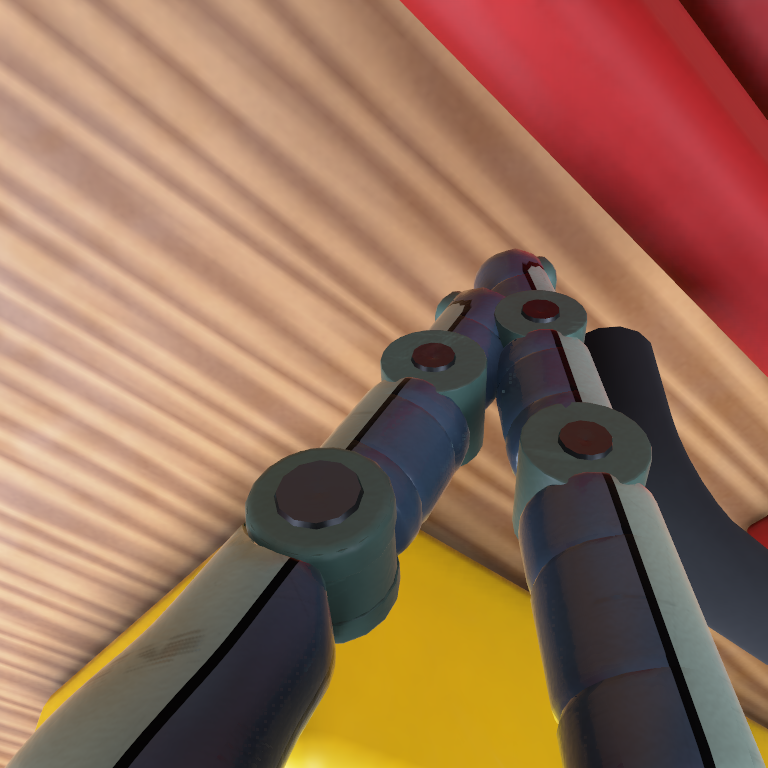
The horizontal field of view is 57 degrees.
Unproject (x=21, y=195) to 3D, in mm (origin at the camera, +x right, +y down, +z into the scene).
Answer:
(-160, -83, 310)

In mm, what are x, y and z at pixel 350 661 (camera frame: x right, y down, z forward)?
(-16, 131, 330)

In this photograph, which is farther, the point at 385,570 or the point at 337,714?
the point at 337,714

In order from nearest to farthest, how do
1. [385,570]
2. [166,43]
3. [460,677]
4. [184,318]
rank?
[385,570]
[166,43]
[184,318]
[460,677]

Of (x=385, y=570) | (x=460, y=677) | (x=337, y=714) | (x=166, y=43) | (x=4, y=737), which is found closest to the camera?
(x=385, y=570)

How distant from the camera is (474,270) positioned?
1.131ft

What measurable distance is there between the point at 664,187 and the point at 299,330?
0.953ft

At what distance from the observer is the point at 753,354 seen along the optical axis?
103mm

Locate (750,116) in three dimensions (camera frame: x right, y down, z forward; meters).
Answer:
(0.065, -0.047, 0.125)

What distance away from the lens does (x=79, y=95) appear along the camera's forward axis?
0.285m

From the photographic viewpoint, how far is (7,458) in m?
0.407

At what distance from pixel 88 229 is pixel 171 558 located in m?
0.240

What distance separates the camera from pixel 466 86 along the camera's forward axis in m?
0.291

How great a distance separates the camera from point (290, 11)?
0.886 feet

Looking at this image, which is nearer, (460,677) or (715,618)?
(715,618)

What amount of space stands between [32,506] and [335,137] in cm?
29.8

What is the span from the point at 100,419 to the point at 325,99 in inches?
8.56

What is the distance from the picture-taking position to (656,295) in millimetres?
359

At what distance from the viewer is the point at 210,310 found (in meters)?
0.352

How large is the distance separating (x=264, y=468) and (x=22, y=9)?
0.842 ft

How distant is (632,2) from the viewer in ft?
0.236

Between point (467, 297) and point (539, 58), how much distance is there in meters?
0.027

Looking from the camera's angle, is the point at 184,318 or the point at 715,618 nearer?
the point at 715,618
